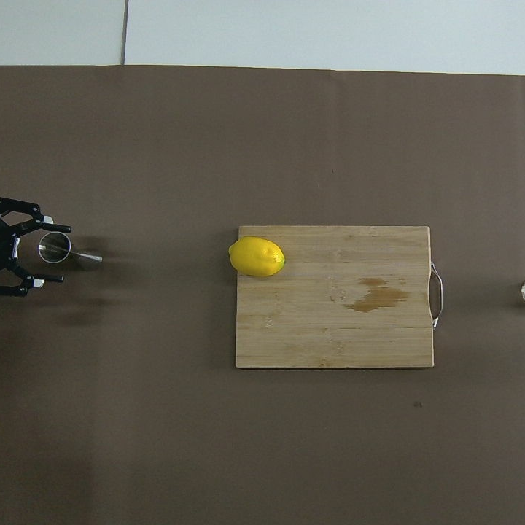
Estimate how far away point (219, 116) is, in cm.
92.2
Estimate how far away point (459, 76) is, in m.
0.934
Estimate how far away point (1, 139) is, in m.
0.902
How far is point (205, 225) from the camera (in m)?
0.889
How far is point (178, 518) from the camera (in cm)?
81.8
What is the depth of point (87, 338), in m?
0.850
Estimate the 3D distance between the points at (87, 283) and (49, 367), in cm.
15.5
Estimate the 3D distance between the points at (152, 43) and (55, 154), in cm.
27.3
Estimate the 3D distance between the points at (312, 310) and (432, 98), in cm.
45.1
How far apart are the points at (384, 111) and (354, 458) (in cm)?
61.7
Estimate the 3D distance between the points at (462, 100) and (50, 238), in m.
0.746
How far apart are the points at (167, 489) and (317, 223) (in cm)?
51.0
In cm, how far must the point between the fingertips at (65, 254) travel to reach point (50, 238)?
3.7
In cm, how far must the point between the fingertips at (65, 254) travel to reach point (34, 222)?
6.5
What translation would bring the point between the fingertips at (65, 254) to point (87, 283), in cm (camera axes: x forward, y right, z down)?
8.5, -0.8, 4.8
